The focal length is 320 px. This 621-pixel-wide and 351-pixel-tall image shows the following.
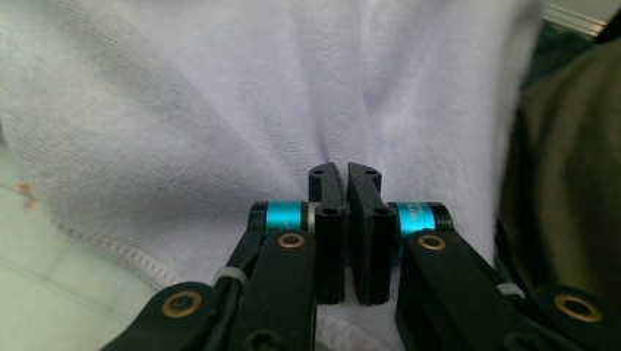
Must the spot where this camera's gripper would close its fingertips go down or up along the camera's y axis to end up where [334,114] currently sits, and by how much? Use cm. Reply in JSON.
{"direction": "up", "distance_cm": 3.3}

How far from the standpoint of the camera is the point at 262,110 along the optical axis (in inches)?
5.02

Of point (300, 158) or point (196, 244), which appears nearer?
point (196, 244)

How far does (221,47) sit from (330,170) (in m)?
0.082

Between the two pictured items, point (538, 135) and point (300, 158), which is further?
point (538, 135)

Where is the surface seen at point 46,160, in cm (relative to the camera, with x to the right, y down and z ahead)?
(-7.6, -0.4, 9.0)

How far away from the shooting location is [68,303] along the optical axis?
100 millimetres

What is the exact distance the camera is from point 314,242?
0.233ft

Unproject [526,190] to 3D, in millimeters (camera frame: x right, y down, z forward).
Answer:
(140, 10, 205)

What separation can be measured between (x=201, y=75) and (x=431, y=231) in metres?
0.105

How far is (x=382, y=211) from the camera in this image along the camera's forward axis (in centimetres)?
8.0

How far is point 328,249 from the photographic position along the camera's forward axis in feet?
0.263

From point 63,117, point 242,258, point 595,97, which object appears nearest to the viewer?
point 242,258

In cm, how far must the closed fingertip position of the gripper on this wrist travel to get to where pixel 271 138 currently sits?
3.4

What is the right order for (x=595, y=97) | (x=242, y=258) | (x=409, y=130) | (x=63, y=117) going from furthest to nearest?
1. (x=595, y=97)
2. (x=409, y=130)
3. (x=63, y=117)
4. (x=242, y=258)

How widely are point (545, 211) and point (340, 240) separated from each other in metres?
0.176

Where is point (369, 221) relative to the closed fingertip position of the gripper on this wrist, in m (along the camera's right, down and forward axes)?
(0.005, 0.004, -0.036)

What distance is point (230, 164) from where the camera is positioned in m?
0.102

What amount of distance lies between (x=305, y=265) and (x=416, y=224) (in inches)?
1.33

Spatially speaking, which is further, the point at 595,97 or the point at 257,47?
the point at 595,97

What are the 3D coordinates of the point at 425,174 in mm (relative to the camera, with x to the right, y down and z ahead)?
(43, 0, 120)

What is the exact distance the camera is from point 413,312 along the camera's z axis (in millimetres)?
71

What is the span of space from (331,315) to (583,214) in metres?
0.174

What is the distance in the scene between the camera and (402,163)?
4.98 inches

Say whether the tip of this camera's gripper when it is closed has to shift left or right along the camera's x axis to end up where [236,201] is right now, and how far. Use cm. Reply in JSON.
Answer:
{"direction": "left", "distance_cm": 3.3}

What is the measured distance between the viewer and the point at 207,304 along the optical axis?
0.056 metres

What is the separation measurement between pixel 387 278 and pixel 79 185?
8.9 centimetres
